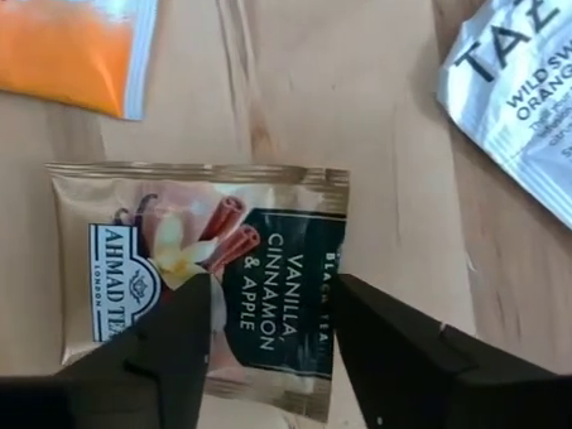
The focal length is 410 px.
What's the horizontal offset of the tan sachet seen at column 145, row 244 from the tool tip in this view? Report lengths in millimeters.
left: 34 millimeters
